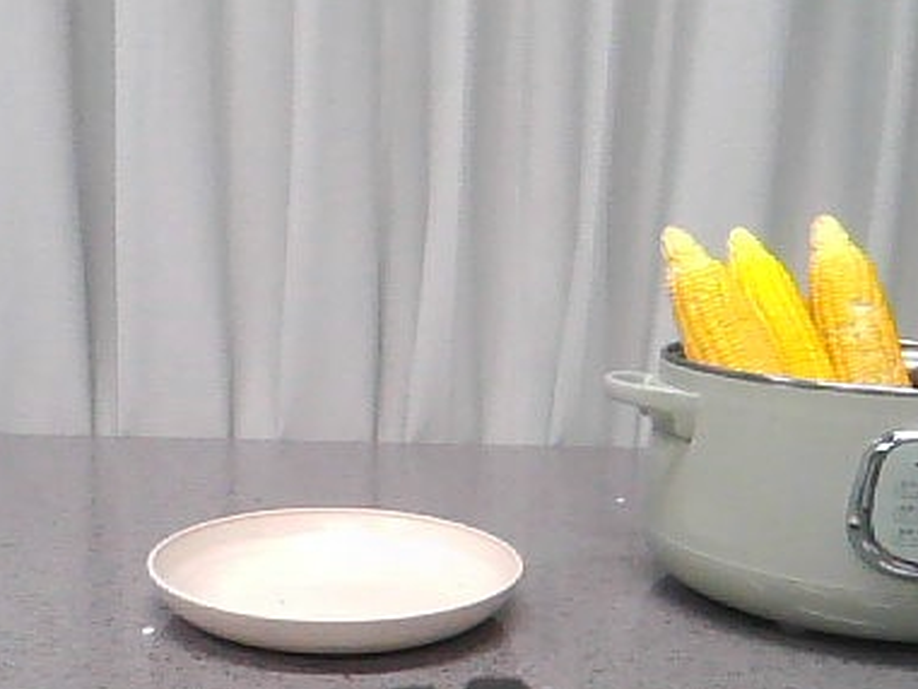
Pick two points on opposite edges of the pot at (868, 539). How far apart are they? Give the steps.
Physical size ≈ 12.7 cm
Opposite edges: (866, 637), (873, 387)
Size in pixels = √((873 - 866)² + (637 - 387)²) = 250 px
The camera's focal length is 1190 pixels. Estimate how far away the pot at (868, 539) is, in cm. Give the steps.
Distance = focal length × physical size / size in pixels = 1190 × 12.7 / 250 = 60.5 cm
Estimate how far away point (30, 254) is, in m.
1.02
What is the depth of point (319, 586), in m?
0.66
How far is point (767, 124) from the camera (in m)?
1.03
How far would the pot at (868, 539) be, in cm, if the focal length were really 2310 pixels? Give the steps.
Distance = focal length × physical size / size in pixels = 2310 × 12.7 / 250 = 117.3 cm
